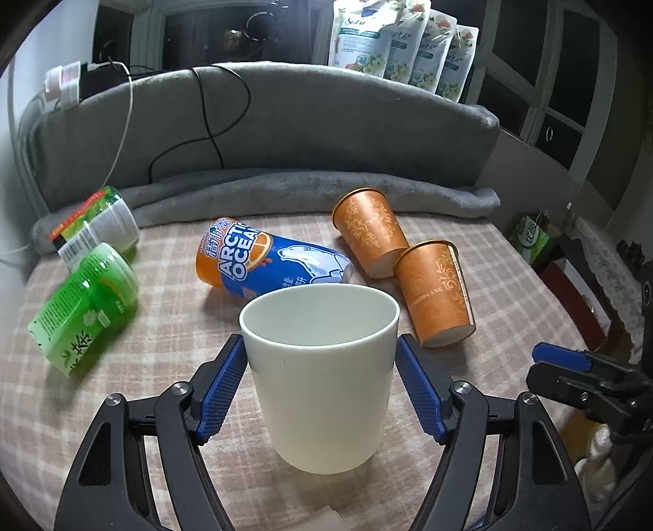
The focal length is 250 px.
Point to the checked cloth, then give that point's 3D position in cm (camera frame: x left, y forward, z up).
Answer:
(172, 335), at (13.2, 18.8, -5.6)

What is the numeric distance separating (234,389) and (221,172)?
11.43 inches

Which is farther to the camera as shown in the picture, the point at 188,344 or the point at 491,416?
the point at 188,344

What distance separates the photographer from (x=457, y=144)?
1.189 ft

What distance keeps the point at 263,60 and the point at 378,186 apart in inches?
35.59

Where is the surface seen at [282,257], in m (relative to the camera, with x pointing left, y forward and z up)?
(0.030, 0.186, 0.010)

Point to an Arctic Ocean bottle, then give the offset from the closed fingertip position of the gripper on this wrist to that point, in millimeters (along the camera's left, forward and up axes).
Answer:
(265,262), offset (42, 55, 42)

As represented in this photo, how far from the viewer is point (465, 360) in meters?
0.21

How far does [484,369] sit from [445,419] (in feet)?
0.62

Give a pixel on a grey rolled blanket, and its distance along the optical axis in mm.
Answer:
(286, 188), 311 mm

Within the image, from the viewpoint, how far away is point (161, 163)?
0.877 ft

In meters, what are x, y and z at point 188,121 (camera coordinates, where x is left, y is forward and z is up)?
(0.166, 0.240, 0.187)

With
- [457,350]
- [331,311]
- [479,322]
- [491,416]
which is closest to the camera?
[491,416]

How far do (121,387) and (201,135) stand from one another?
292mm

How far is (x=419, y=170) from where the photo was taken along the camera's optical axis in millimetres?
389

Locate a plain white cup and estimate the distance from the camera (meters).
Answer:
(323, 368), 0.085 meters

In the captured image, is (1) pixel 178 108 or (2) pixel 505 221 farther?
(2) pixel 505 221

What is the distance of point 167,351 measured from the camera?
177mm

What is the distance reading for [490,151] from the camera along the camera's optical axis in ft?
1.26

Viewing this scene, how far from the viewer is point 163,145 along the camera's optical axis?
25.0cm

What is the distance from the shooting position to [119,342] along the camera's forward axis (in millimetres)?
168
